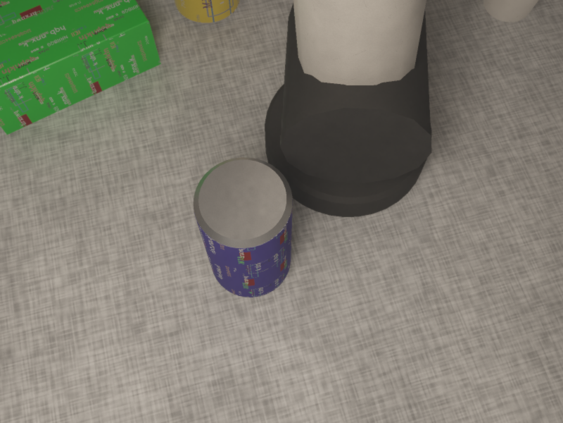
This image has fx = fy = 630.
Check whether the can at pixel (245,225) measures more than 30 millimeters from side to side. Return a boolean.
True
